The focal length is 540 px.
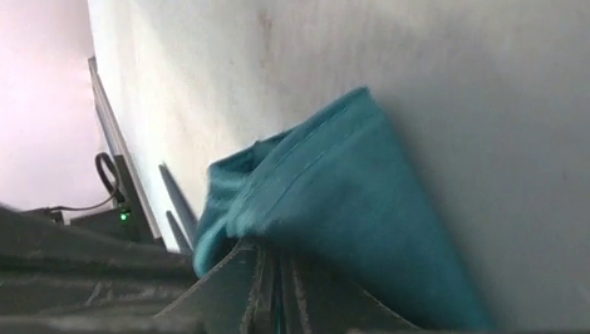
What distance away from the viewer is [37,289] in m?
0.133

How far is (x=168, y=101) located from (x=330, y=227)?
23.6cm

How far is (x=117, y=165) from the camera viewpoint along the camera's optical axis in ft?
1.903

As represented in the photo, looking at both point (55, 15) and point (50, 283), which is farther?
point (55, 15)

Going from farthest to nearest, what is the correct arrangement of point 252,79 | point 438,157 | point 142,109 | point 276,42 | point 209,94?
point 142,109 > point 209,94 > point 252,79 > point 276,42 > point 438,157

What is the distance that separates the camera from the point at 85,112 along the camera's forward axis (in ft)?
2.602

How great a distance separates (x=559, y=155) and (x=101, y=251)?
112mm

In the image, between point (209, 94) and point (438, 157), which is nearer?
point (438, 157)

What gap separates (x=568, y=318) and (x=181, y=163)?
0.266 m

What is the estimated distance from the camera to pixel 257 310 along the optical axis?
80mm

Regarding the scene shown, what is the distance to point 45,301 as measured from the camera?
13.3 centimetres

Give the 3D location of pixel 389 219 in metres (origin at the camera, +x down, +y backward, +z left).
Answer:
(0.010, -0.105, -0.018)

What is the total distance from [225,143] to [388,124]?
0.130 meters

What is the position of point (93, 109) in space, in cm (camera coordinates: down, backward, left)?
(-8.6, -79.9, 30.2)

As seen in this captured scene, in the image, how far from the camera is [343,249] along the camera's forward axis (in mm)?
107

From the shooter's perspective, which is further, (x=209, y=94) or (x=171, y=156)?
(x=171, y=156)

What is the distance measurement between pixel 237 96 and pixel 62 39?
1.971ft

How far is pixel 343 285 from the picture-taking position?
3.61 inches

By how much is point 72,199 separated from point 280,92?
798 mm

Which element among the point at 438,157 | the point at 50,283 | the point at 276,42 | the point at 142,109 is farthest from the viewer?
the point at 142,109

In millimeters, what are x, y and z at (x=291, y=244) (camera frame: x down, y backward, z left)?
(15, -109, 1)

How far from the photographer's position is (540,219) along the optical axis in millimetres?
86

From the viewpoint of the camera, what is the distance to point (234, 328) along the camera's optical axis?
0.072 metres
